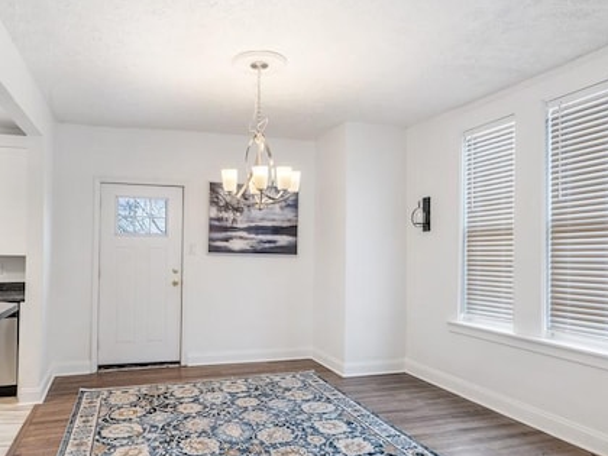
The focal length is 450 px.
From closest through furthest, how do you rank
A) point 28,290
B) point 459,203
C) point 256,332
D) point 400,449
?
point 400,449
point 28,290
point 459,203
point 256,332

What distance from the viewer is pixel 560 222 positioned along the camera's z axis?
329cm

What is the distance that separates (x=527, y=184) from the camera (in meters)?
3.51

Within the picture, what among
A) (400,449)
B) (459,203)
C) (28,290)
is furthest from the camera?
(459,203)

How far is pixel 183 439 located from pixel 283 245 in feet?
8.66

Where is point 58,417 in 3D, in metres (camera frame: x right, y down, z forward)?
(-1.79, 1.38, 3.03)

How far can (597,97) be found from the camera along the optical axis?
312 centimetres

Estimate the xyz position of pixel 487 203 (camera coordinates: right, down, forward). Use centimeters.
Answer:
(149, -19, 391)

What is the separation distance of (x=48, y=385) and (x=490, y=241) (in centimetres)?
398

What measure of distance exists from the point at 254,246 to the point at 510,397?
2.74 m

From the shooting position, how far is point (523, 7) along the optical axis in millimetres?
2511

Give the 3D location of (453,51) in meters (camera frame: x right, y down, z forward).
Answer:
(0.92, -1.10, 3.00)

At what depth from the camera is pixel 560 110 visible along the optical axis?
3329 mm

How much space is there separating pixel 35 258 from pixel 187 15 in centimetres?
239

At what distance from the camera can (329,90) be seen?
3.63m

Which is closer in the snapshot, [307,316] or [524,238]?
[524,238]

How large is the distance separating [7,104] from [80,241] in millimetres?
1899

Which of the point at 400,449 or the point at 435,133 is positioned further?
the point at 435,133

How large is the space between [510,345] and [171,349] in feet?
10.4

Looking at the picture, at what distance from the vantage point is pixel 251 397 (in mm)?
3589

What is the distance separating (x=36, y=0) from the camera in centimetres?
217

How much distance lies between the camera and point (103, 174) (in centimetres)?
440

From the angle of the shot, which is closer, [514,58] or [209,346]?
[514,58]
